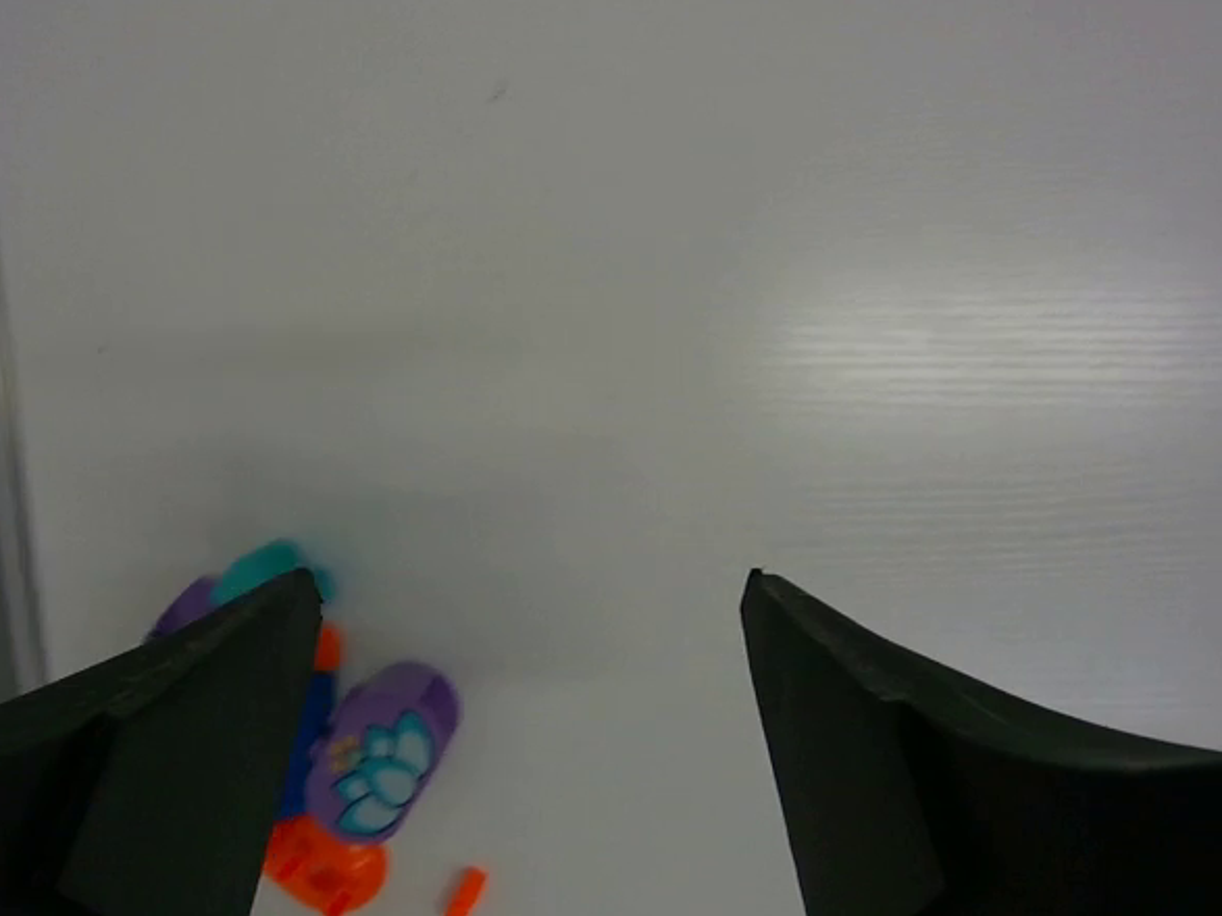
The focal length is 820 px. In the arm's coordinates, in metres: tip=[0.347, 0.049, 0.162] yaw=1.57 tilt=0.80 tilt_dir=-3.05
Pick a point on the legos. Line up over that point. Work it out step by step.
Legos: pixel (375, 769)
Where the gripper would land: (584, 508)
Error right in the picture ≈ -0.074 m
Error up in the picture ≈ -0.091 m
Picture right, in the arm's axes = (cos(yaw), sin(yaw)) = (cos(1.57), sin(1.57)) = (0.001, 1.000)
Picture up, in the arm's axes = (-sin(yaw), cos(yaw)) = (-1.000, 0.001)
Move = error right × picture right + error up × picture up = -0.074 × (0.001, 1.000) + (-0.091) × (-1.000, 0.001) = (0.091, -0.074) m
New position = tip + move = (0.347, 0.049) + (0.091, -0.074) = (0.438, -0.025) m
Length of the move = √(0.091² + (-0.074)²) = 0.117 m
Lined up to begin with (within 0.02 m)? 0.117 ≥ 0.02, so no
